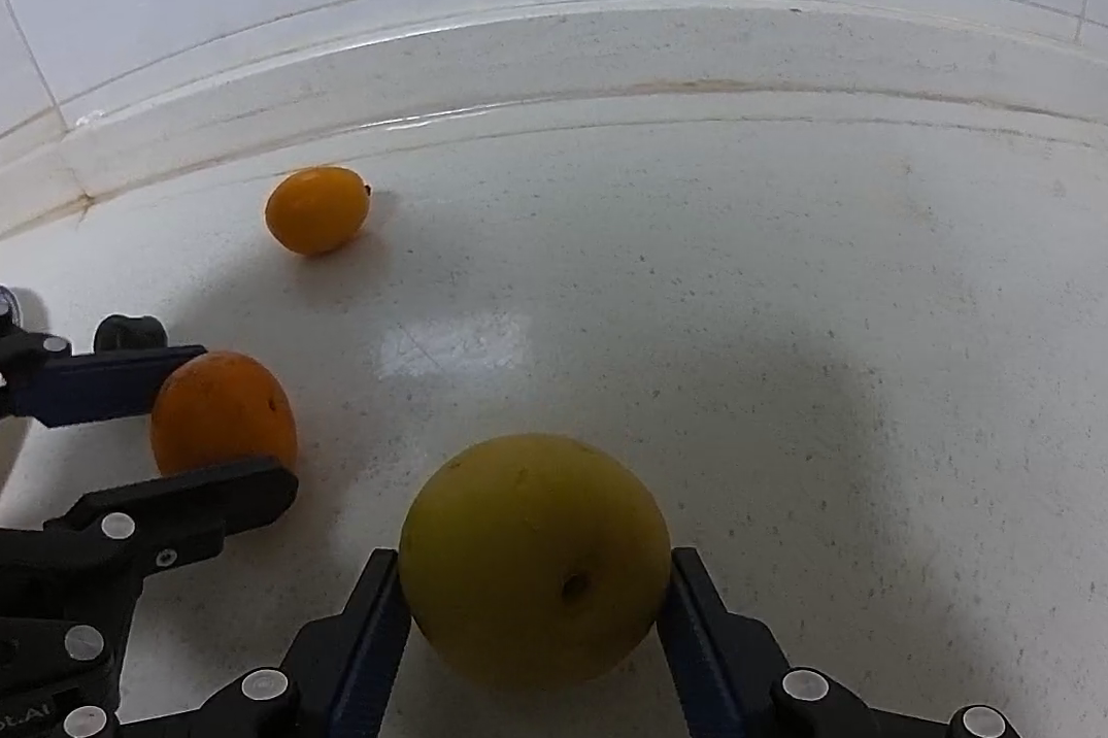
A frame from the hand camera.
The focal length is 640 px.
Side to side, the width of the big yellow pear-like fruit at (532, 550) is about 1.8 inches.
The big yellow pear-like fruit at (532, 550) is at a depth of 3.7 inches.
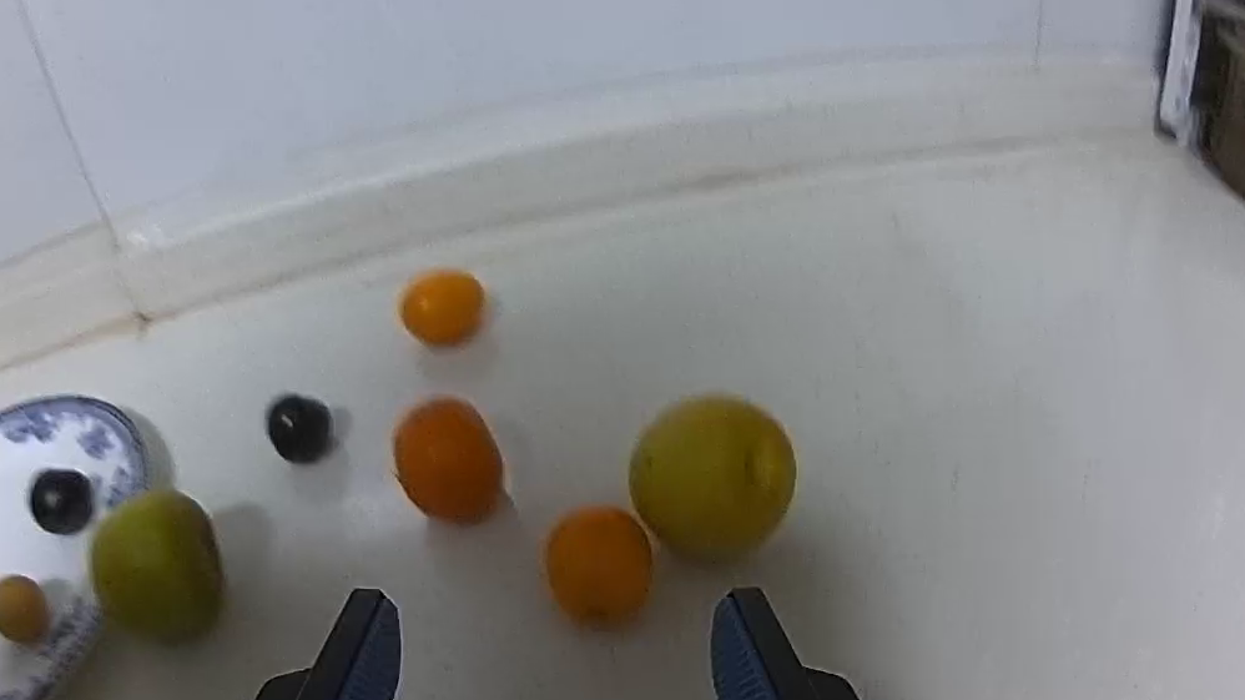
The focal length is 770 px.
Side to side, the width of the yellow-green fruit at (714, 467) is about 1.8 inches.
The orange at (443, 449) is at a depth of 9.3 inches.
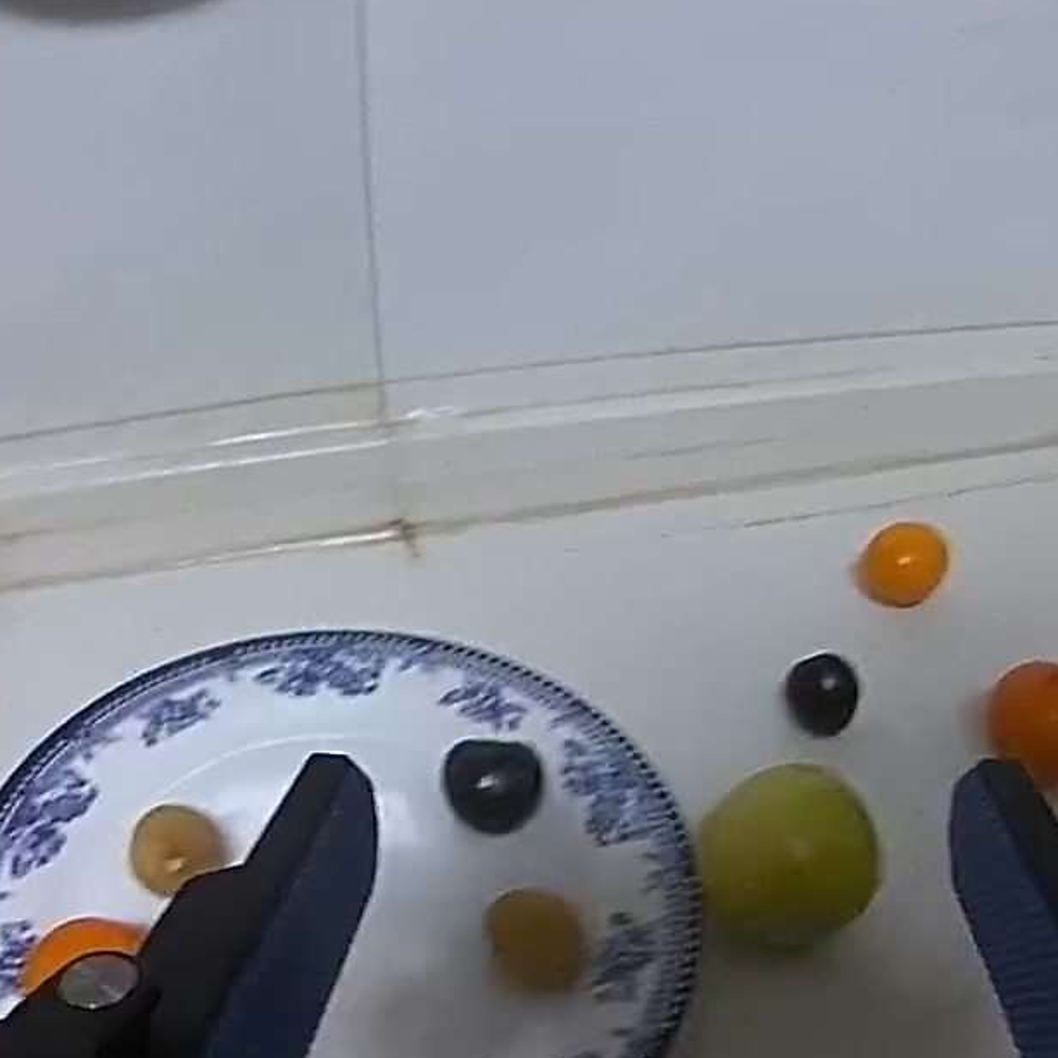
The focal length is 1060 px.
Side to side, the width of the green fruit at (784, 851) is about 1.8 inches.
The brown round fruit at (171, 843) is at a depth of 10.3 inches.
